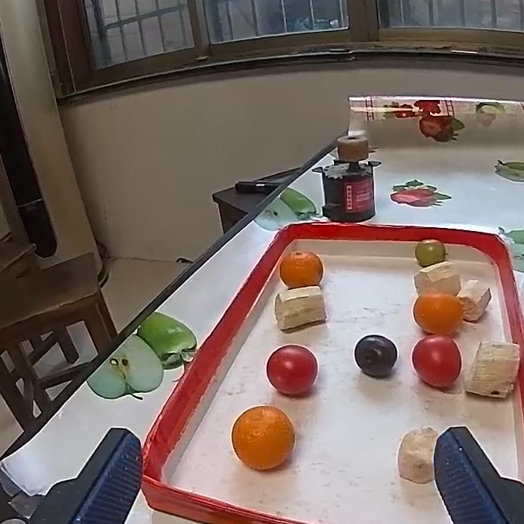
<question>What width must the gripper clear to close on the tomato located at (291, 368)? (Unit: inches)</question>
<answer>I'd say 1.2 in.</answer>
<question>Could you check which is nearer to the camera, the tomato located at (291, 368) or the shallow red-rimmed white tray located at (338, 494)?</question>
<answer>That would be the shallow red-rimmed white tray.</answer>
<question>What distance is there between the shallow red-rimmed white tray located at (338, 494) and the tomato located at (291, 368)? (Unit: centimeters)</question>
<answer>Just about 8.4 cm.</answer>
